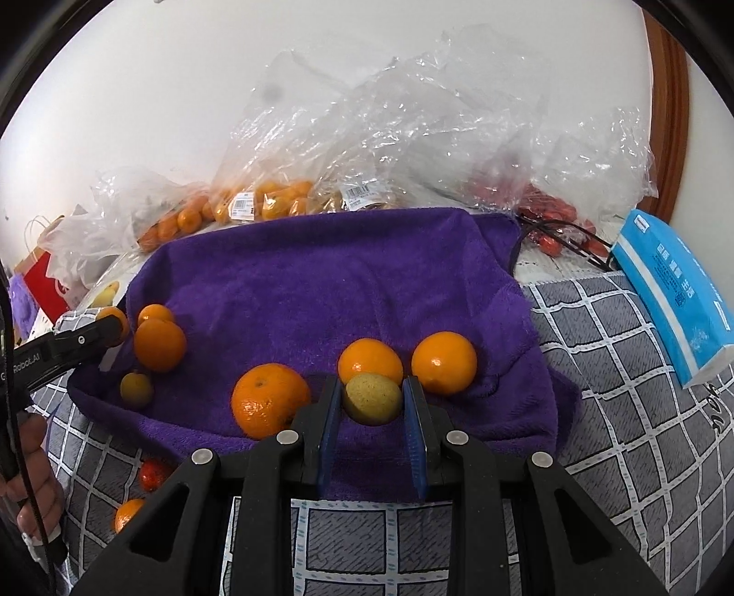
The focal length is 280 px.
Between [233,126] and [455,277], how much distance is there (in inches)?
15.46

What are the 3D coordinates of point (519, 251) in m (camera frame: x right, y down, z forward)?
(0.140, -0.059, 0.239)

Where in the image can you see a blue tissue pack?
[675,294]

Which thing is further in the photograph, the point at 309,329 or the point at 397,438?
the point at 309,329

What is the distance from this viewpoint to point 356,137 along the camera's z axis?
0.267m

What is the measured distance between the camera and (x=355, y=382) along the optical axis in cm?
11.3

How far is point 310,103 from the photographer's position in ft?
0.874

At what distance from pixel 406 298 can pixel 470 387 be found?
0.083 m

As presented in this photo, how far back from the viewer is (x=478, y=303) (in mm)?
169

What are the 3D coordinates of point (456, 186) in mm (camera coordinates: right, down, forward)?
(82, -123, 249)

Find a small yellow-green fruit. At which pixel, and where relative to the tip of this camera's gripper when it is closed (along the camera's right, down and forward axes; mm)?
(372, 398), offset (-1, -3, -21)

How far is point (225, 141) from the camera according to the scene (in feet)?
1.115

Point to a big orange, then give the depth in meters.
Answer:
[270, 400], 0.120 meters

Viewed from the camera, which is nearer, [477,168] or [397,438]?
[397,438]

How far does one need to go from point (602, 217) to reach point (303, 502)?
0.415 metres

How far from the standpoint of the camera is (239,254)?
258mm

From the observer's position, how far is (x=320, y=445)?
0.241 ft

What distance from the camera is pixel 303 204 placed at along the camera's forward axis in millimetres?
306

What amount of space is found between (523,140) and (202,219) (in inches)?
16.96

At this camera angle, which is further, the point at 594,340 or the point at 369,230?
the point at 369,230
